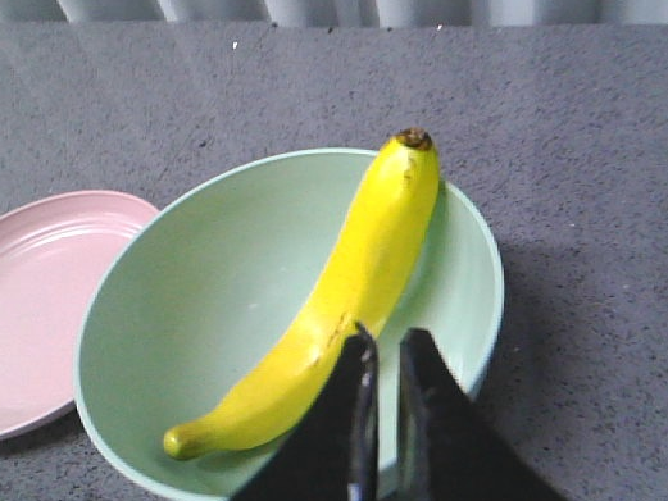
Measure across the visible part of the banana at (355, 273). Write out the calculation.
Real size: about 17.3 cm
Opposite edges: (222, 448), (438, 165)
Apparent size = sqrt((438 - 222)^2 + (448 - 165)^2) = 356 px
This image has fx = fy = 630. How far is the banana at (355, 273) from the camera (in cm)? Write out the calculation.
Distance = focal length * real size / apparent size = 630 * 17.3 / 356 = 30.6 cm
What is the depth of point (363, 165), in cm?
35.1
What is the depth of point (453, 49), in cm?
59.2
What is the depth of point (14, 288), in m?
0.460
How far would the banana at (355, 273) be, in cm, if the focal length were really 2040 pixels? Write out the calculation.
Distance = focal length * real size / apparent size = 2040 * 17.3 / 356 = 99.1 cm
